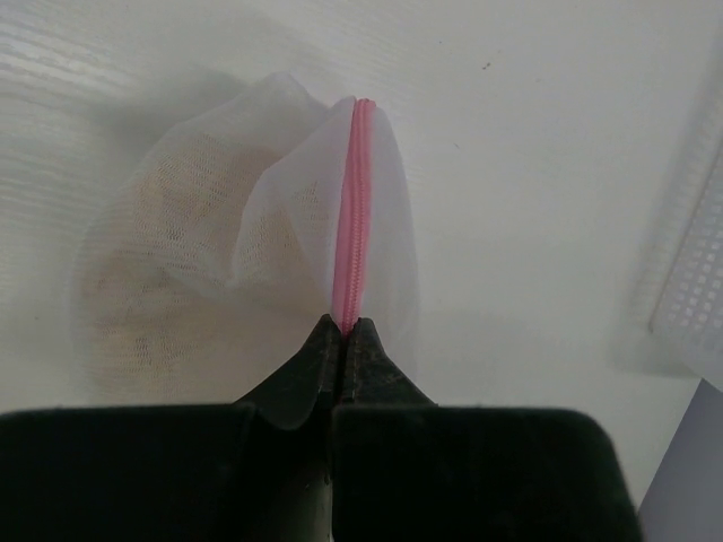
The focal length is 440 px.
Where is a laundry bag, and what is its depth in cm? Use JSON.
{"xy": [262, 220], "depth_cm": 20.3}
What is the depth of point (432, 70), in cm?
25.5
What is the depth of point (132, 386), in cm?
22.8
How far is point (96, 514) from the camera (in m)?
0.03
